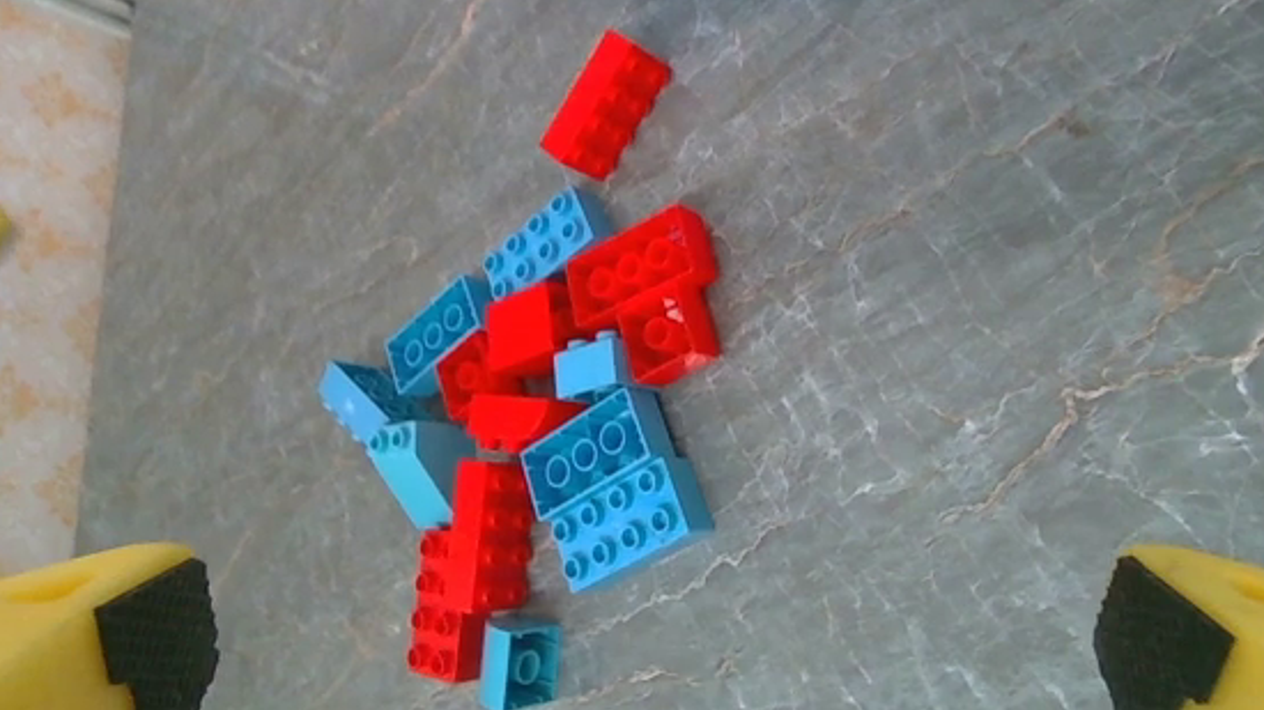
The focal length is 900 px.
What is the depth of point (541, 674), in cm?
38.4
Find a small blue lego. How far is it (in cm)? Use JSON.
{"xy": [520, 646], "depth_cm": 37.6}
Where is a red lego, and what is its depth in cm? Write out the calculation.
Position in the image: (619, 88)
Endpoints: (569, 166), (641, 48)
Span in the image = √((641 - 569)² + (166 - 48)²) = 138 px
Actual span ≈ 6.2 cm
Depth = focal length × actual span / span in the image = 900 × 6.2 / 138 = 40.4 cm
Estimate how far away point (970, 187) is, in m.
0.325
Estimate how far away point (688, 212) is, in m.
0.377
